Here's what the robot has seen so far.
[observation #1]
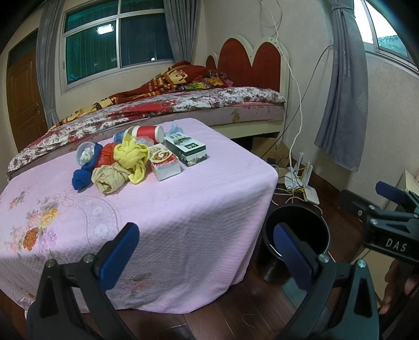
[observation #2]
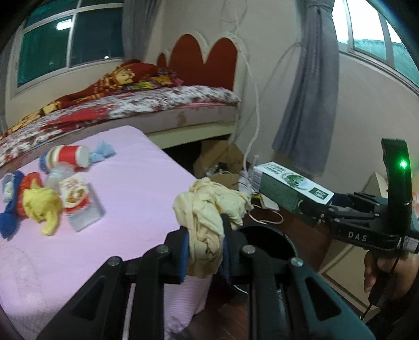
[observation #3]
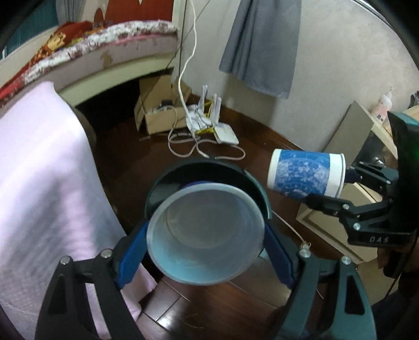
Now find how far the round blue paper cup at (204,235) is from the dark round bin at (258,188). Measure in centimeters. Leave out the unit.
20.9

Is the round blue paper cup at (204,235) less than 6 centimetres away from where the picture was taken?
No.

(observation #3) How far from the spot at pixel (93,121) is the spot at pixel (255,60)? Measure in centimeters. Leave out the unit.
82.8

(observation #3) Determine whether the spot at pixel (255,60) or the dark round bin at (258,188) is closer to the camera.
dark round bin at (258,188)

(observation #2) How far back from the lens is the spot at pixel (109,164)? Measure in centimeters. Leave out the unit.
32.9

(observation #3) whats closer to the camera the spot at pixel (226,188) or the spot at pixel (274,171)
spot at pixel (226,188)

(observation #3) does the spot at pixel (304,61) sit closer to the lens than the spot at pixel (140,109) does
Yes.

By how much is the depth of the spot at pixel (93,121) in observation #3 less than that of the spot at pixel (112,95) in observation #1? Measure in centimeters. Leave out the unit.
65.8

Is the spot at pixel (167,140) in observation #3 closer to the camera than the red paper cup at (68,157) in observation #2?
No.

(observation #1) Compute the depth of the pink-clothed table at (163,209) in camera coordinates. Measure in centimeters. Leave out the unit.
25.2

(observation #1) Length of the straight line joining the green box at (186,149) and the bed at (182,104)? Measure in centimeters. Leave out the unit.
49.5

